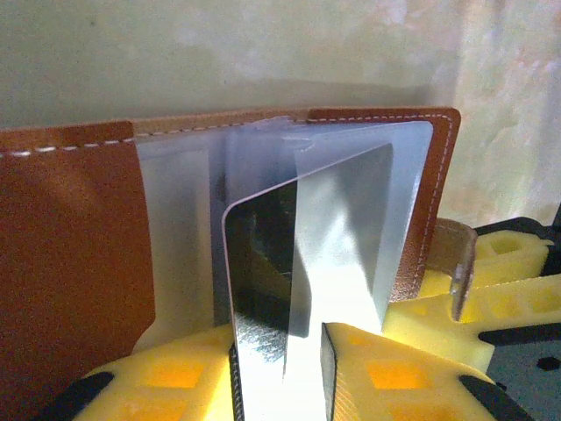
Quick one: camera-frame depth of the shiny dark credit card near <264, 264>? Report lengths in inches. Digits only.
3.1
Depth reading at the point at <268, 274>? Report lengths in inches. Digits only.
3.2
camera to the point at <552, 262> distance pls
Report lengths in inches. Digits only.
5.0
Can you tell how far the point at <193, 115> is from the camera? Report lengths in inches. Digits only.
2.7
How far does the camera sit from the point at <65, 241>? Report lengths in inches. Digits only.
2.4
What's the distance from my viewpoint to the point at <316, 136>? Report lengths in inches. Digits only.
3.0
